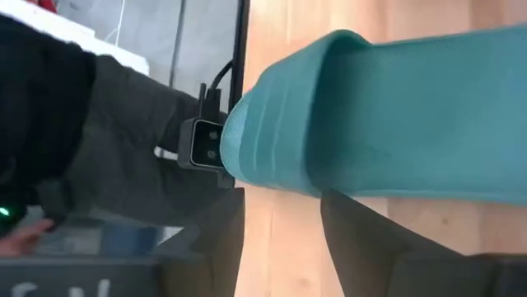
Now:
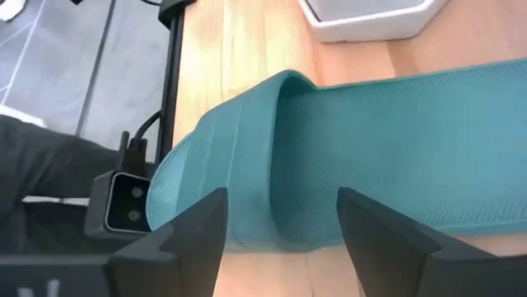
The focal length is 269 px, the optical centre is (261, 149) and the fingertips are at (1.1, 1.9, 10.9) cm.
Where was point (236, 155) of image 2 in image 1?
[283, 114]
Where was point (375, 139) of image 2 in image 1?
[419, 102]
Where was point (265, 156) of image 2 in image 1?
[304, 119]
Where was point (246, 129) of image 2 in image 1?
[292, 92]
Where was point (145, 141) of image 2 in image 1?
[219, 90]
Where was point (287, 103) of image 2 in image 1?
[340, 61]
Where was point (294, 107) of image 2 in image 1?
[346, 65]
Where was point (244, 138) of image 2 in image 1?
[290, 99]
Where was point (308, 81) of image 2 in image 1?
[361, 39]
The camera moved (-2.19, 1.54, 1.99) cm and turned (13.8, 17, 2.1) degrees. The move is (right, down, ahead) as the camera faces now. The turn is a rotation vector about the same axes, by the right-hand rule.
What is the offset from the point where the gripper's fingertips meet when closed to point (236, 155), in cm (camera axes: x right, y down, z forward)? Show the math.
In image 1: (283, 114)
Lens distortion: small
Without the rotation = (283, 114) rotated by (-13.8, -17, -2.1) degrees = (202, 180)
Shift in x = 202 − 236 = -34 px
Pixels from centre = 202 − 261 = -59 px
Depth = (focal length × move right − pixels from centre × move ahead) / shift = (269 × (-2.19) − (-59) × 1.99) / (-34) = (-589.11 − (-117.41)) / (-34) = -471.7 / (-34) = 13.9 cm
Right of the camera = (x − centre x) × depth / focal length = (236 − 261) × 13.9 / 269 = -1.3 cm
Down from the camera = (y − centre y) × depth / focal length = (155 − 149) × 13.9 / 269 = 0.3 cm
Offset = (right, down, depth) − fingertips = (-1.3, 0.3, 13.9) − (1.1, 1.9, 10.9) = (-2.4, -1.6, 3.0) cm
Between the fingers? no
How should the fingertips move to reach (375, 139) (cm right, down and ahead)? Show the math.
In image 1: (419, 102)
Lens distortion: small
Without the rotation = (419, 102) rotated by (-13.8, -17, -2.1) degrees = (323, 166)
Shift in x = 323 − 375 = -52 px
Pixels from centre = 323 − 261 = 62 px
Depth = (focal length × move right − pixels from centre × move ahead) / shift = (269 × (-2.19) − 62 × 1.99) / (-52) = (-589.11 − 123.38) / (-52) = -712.49 / (-52) = 13.7 cm
Right of the camera = (x − centre x) × depth / focal length = (375 − 261) × 13.7 / 269 = 5.8 cm
Down from the camera = (y − centre y) × depth / focal length = (139 − 149) × 13.7 / 269 = -0.5 cm
Offset = (right, down, depth) − fingertips = (5.8, -0.5, 13.7) − (1.1, 1.9, 10.9) = (4.7, -2.4, 2.8) cm
Between the fingers? no
